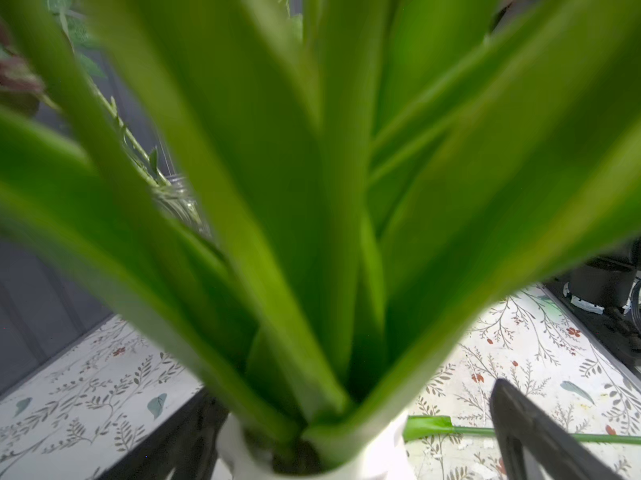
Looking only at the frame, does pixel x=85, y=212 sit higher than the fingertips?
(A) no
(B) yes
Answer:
(B) yes
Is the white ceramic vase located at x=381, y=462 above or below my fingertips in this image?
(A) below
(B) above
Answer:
(A) below
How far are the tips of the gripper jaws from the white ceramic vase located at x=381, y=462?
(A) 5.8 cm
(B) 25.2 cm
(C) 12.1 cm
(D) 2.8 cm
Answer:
(D) 2.8 cm
